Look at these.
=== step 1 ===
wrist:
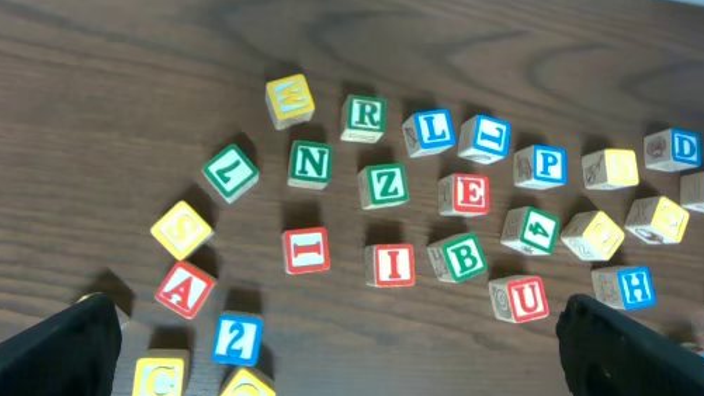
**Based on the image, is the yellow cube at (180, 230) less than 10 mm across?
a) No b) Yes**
a

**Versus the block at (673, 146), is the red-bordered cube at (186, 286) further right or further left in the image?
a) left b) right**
a

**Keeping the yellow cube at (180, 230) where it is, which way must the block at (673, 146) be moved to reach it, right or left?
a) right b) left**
b

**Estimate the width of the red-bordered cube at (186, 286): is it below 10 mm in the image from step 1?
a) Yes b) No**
b

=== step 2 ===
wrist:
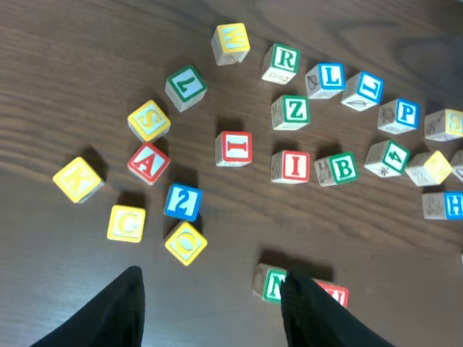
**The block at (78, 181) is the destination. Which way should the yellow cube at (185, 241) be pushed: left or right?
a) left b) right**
a

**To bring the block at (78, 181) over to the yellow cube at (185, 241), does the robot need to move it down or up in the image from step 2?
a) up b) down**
b

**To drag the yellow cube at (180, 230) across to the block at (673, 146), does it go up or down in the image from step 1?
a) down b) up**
b

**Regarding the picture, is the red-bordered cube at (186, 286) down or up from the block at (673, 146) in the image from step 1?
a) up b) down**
b

